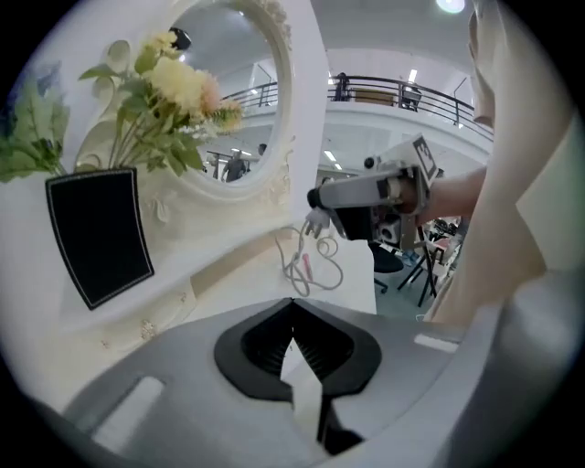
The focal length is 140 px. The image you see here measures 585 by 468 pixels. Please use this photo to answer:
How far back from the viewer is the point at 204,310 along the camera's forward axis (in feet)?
0.619

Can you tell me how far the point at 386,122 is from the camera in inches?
91.65

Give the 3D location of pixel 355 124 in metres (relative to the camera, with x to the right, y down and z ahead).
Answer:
(1.513, -2.599, 2.680)

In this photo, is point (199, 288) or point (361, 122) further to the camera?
point (361, 122)

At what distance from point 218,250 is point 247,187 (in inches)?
9.32

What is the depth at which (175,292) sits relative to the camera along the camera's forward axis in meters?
0.145

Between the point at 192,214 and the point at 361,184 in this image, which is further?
the point at 192,214

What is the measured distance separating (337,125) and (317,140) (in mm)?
3086

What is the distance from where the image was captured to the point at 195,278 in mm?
246

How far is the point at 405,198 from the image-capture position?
137mm

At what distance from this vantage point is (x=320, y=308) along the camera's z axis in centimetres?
8.6

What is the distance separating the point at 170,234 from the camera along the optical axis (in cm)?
21.5

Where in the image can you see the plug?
[314, 221]

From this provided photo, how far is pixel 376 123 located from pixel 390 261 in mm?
3234

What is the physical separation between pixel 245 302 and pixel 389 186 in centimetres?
27.9

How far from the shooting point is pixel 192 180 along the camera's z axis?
8.87 inches

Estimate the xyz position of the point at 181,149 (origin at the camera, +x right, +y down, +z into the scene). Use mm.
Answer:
(-148, -109, 137)

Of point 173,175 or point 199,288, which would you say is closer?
point 173,175
